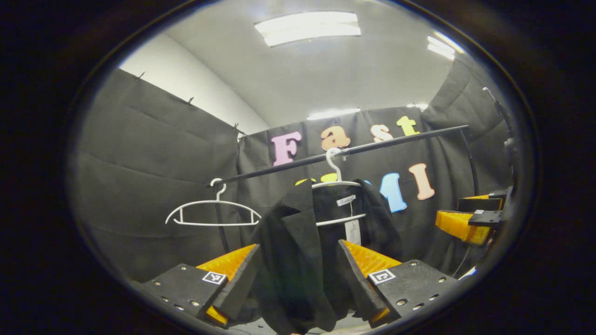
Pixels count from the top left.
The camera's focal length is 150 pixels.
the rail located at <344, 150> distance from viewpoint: 372mm
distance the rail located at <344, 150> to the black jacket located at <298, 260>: 311mm
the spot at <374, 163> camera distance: 941mm
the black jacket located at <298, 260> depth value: 223mm
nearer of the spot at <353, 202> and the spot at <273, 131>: the spot at <353, 202>
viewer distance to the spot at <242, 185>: 1216mm
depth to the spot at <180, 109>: 821mm
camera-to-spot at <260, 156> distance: 1317mm
